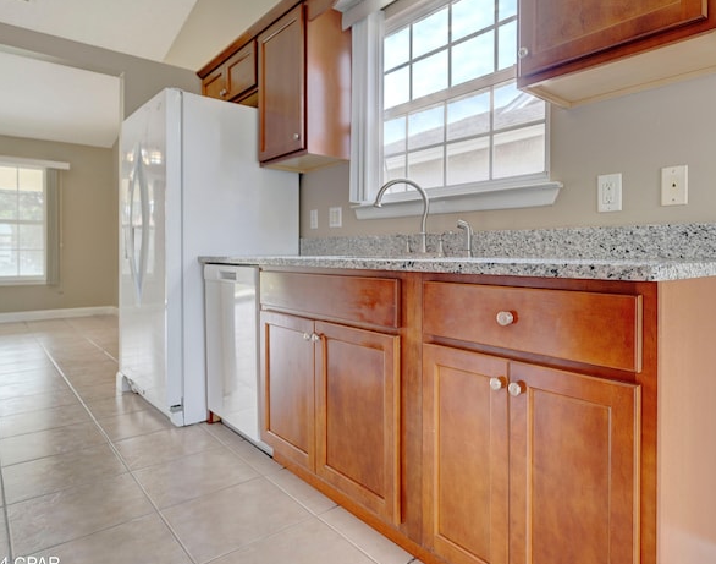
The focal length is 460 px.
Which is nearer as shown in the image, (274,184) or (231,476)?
(231,476)

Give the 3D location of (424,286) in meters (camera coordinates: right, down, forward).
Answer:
(0.18, 0.01, 1.26)

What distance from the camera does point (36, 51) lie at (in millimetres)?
3043

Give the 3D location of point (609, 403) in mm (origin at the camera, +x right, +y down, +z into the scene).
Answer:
(475, 229, 888)

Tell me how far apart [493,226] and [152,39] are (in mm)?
4419

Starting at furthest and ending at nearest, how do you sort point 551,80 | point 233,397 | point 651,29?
point 233,397, point 551,80, point 651,29

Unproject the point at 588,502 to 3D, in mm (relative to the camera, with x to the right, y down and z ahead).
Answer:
(454, 434, 924)

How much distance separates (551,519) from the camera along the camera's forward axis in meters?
0.99

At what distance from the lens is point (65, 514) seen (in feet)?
5.24

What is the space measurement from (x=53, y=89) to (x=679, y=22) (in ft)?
19.7

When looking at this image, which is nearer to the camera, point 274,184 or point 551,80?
point 551,80

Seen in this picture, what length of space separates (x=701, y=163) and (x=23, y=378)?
13.6 feet

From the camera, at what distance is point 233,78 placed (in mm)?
2934

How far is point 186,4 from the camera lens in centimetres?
420

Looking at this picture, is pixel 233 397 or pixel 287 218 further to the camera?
pixel 287 218

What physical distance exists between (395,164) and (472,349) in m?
1.46

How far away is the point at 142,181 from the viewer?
2.66m

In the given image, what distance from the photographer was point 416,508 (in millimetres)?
1309

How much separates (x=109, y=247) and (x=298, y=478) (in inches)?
263

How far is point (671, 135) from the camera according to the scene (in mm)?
1371

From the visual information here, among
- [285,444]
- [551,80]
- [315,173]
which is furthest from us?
[315,173]

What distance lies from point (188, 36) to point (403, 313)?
165 inches

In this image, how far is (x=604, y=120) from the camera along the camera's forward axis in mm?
1511
